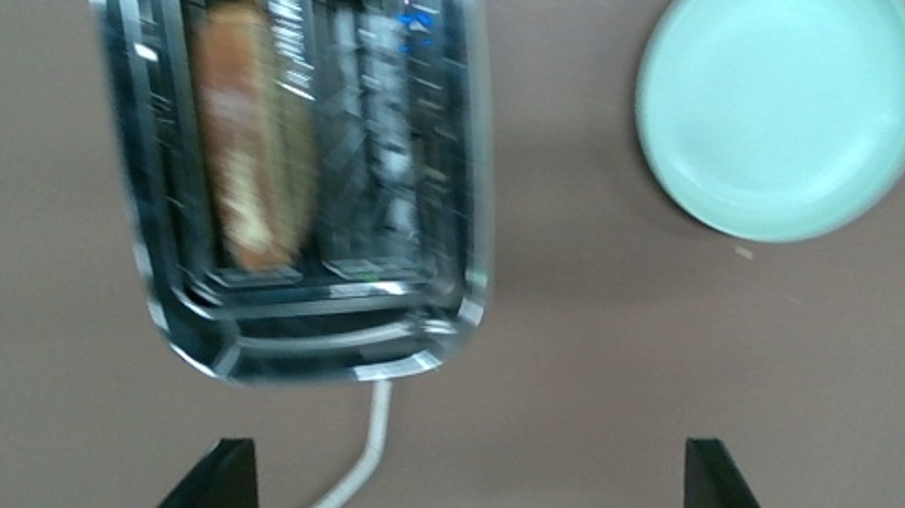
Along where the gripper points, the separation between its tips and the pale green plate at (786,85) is 35 cm.
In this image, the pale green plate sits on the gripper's right.
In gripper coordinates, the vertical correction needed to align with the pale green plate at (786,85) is 10 cm up.
